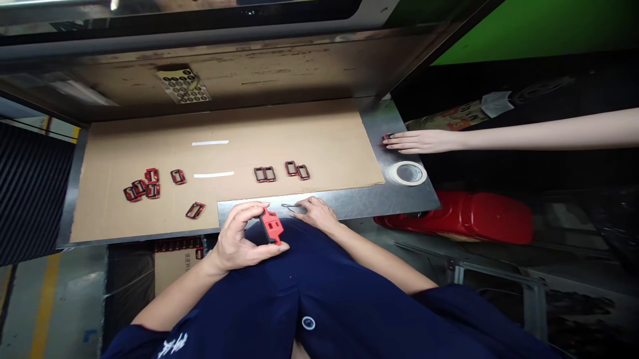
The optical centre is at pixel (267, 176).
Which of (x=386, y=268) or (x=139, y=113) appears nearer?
(x=386, y=268)

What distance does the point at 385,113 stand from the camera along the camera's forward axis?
576 millimetres

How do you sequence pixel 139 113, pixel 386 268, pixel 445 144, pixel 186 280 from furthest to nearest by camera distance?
pixel 139 113 → pixel 445 144 → pixel 386 268 → pixel 186 280

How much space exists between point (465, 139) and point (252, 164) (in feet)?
1.890

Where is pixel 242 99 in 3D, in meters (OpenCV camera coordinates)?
(-0.083, -0.346, 0.532)

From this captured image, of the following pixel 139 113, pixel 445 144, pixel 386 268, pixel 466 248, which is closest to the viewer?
pixel 386 268

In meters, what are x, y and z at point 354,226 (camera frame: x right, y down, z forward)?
(0.694, 0.533, 1.256)

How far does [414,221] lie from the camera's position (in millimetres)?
999

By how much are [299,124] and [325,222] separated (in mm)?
440

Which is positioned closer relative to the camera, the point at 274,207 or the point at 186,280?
the point at 186,280

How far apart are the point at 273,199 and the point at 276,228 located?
0.300 m

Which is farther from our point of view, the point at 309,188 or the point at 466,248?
the point at 466,248

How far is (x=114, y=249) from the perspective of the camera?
0.628m

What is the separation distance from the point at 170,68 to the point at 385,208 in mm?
788

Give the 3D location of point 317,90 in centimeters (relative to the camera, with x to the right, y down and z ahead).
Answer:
(17.1, -38.3, 53.4)

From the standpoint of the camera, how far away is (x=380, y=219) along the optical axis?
1212 millimetres

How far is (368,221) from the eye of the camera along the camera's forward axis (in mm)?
1260

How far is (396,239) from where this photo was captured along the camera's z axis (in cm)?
129.0

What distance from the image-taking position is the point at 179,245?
803 millimetres

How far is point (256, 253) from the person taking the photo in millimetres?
209

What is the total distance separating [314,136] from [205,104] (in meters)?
0.403

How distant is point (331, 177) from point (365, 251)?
0.275 metres

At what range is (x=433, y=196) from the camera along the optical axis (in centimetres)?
50.8
